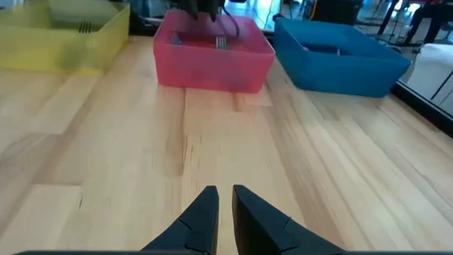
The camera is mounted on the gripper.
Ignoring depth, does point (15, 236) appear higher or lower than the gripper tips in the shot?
Lower
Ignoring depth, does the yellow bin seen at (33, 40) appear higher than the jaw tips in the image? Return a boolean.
True
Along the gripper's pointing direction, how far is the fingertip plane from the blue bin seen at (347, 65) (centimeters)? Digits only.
35.8
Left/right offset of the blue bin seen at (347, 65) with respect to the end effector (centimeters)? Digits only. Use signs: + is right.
22.8
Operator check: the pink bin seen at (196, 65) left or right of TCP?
left
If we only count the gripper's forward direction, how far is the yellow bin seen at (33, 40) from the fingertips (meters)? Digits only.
0.330
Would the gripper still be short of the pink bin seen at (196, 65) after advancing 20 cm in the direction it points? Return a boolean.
True
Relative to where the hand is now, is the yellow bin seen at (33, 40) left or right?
left
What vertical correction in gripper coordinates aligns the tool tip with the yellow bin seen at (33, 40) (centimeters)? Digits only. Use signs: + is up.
6.9
